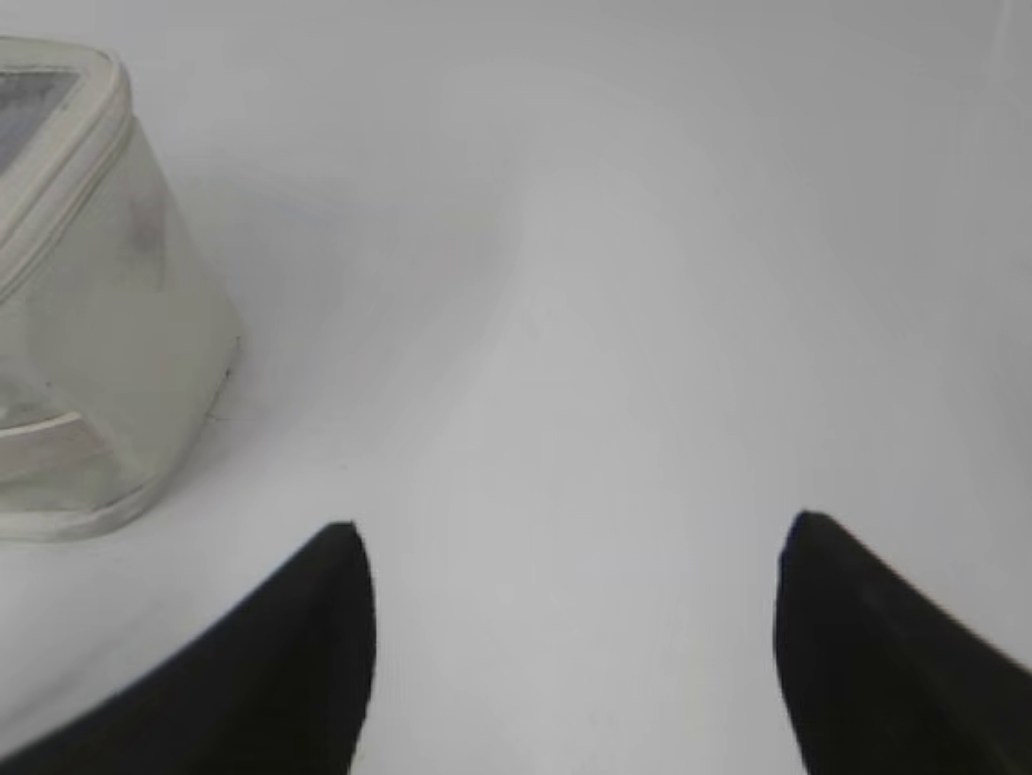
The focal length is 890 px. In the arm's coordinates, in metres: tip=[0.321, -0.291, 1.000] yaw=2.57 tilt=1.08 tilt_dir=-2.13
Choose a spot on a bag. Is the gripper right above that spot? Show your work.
Bag: pixel (92, 311)
Spot straight below the gripper: below the image
Error right in the image ≈ -0.169 m
Error up in the image ≈ 0.166 m
Image right, in the arm's axes = (cos(yaw), sin(yaw)) = (cos(2.57), sin(2.57)) = (-0.841, 0.541)
Image up, in the arm's axes = (-sin(yaw), cos(yaw)) = (-0.541, -0.841)
Move = error right × image right + error up × image up = -0.169 × (-0.841, 0.541) + 0.166 × (-0.541, -0.841) = (0.052, -0.231) m
New position = tip + move = (0.321, -0.291) + (0.052, -0.231) = (0.373, -0.522) m
Length of the move = √(0.052² + (-0.231)²) = 0.237 m
Lined up (within 0.02 m)? 0.237 ≥ 0.02, so no
